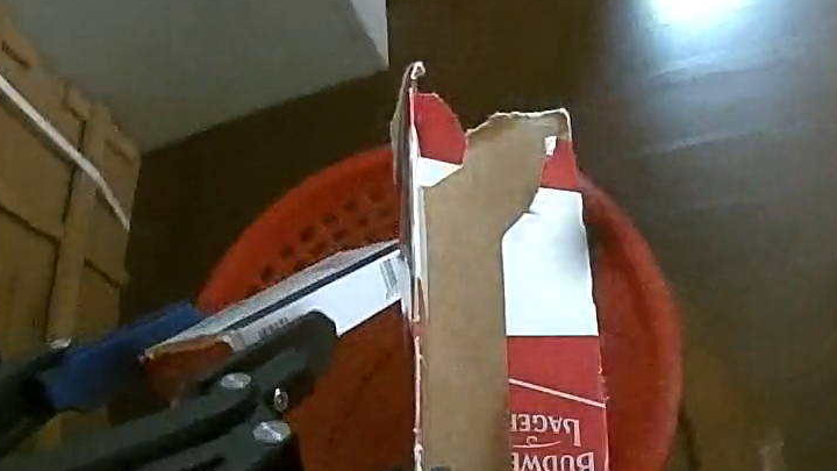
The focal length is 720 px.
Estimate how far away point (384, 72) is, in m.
1.142
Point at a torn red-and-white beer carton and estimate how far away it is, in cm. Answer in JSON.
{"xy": [505, 318], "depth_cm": 12.6}
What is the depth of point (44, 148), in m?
0.954
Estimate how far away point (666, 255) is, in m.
0.881
